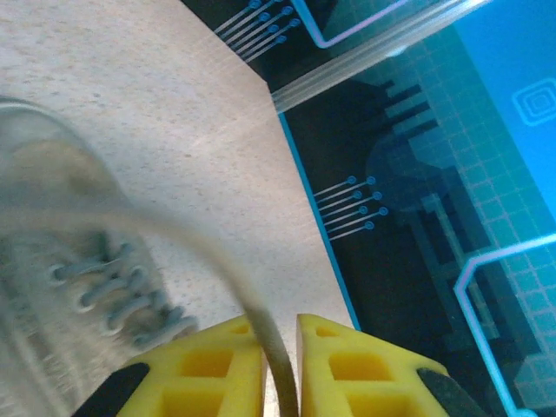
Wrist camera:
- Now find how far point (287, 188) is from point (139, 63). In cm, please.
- It's about 34.2 cm.
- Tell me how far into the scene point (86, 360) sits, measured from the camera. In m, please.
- Point (86, 360) sits about 0.135 m away.
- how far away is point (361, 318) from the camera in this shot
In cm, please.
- 73.9 cm from the camera.
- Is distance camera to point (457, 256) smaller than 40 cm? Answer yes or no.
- No.
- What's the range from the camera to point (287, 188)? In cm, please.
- Roughly 62.6 cm.
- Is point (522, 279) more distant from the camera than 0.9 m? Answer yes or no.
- No.
